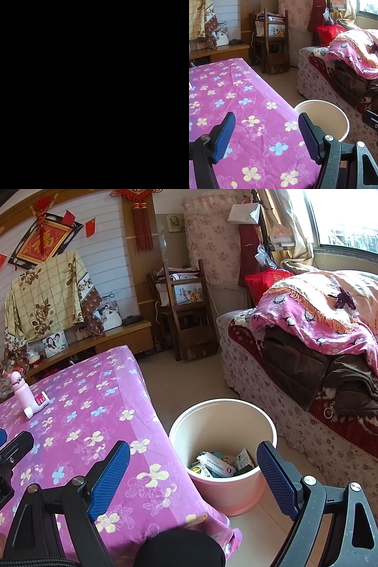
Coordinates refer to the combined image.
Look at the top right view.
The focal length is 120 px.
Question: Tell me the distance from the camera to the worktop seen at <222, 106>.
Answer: 367 mm

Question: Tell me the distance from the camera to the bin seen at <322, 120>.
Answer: 624 mm

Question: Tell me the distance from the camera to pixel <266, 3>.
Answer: 1536 mm

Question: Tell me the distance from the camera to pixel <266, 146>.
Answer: 266 mm

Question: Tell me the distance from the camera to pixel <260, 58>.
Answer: 1731 mm

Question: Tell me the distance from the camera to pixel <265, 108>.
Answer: 386 mm

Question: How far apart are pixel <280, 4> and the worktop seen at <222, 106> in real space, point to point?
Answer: 1795 mm

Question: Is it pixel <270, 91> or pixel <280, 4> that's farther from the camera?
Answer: pixel <280, 4>

